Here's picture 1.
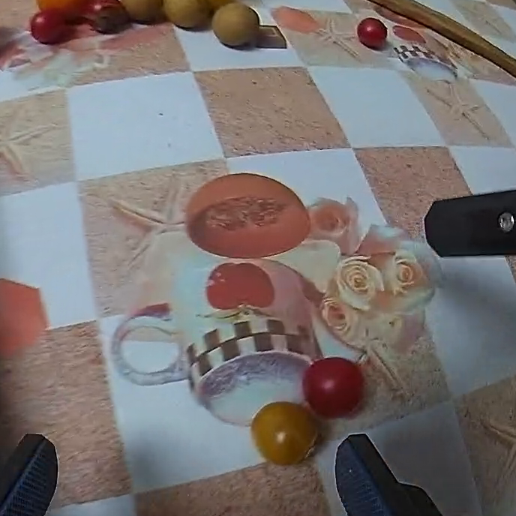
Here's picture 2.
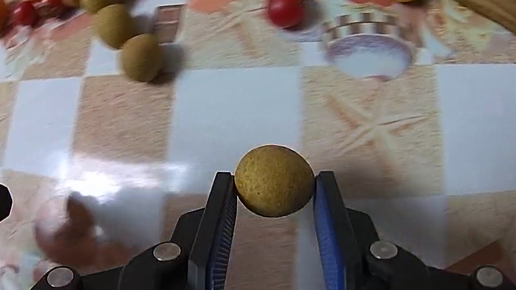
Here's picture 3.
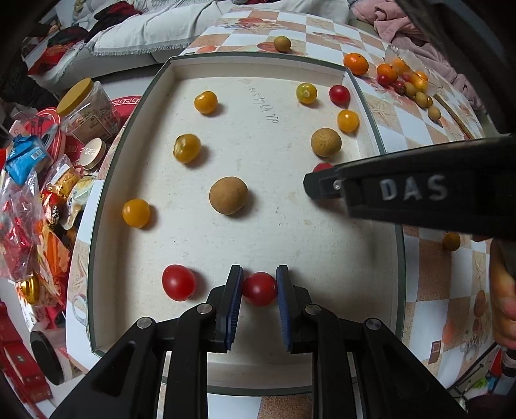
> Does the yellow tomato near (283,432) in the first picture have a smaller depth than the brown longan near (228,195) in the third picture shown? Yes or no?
no
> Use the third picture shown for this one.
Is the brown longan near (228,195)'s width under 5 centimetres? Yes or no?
yes
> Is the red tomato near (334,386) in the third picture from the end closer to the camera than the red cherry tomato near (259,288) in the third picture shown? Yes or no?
no
